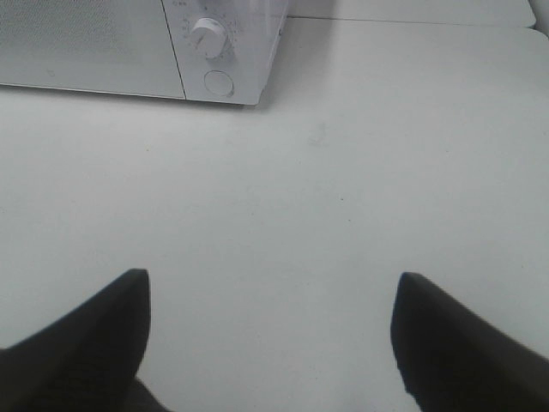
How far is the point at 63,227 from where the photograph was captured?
437 mm

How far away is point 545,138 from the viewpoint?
0.488 m

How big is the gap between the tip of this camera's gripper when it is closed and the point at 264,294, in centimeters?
26.7

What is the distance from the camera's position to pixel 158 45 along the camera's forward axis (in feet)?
1.562

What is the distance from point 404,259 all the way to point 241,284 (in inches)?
5.94

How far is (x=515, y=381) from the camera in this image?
72mm

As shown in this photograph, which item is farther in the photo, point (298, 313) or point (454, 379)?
point (298, 313)

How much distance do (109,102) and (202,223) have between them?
24.3cm

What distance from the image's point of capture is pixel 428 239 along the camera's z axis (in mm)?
408

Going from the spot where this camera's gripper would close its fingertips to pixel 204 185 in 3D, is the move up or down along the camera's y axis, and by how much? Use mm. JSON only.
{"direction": "up", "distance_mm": 36}

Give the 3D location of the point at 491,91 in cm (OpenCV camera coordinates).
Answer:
(27.3, -12.5, 54.5)

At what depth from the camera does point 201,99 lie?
1.724 ft

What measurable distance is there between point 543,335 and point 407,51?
0.408 m

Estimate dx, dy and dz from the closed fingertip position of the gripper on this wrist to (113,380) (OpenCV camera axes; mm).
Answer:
(-35, 10, -27)

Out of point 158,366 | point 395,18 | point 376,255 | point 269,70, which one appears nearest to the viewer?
point 158,366

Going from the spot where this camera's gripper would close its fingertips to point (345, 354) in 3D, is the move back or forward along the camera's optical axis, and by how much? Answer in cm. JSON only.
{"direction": "forward", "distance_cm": 22.3}

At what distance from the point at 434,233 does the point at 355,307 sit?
0.112m

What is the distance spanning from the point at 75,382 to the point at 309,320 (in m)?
0.307

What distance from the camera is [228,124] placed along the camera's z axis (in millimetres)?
525

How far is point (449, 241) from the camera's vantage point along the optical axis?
40.6 cm

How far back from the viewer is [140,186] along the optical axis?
46.7 cm

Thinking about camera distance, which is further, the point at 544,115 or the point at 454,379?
the point at 544,115

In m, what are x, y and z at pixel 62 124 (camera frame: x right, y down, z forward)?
(-0.265, -0.083, 0.539)

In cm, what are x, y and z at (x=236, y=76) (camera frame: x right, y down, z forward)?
(-4.4, -13.0, 49.2)

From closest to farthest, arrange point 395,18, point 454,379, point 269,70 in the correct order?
1. point 454,379
2. point 269,70
3. point 395,18

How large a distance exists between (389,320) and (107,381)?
12.09 inches

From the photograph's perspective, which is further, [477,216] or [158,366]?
[477,216]
